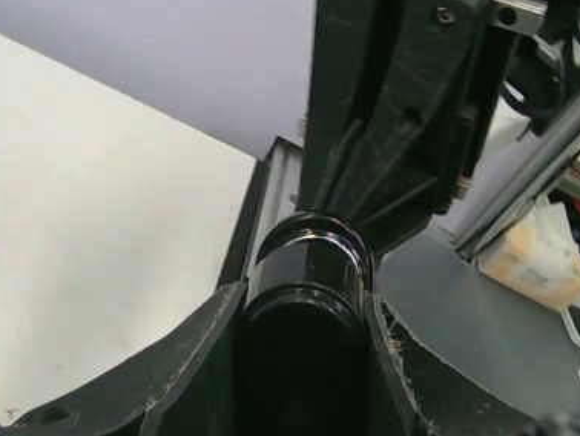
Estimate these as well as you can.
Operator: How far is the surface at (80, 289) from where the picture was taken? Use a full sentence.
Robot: The picture puts the surface at (80, 289) at a depth of 506 mm.
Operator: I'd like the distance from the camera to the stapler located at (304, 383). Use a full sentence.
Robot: The stapler located at (304, 383) lies at roughly 87 mm from the camera.
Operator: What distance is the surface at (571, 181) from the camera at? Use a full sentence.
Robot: The estimated depth of the surface at (571, 181) from the camera is 1271 mm.
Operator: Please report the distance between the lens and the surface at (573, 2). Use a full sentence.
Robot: The surface at (573, 2) has a depth from the camera of 275 mm.
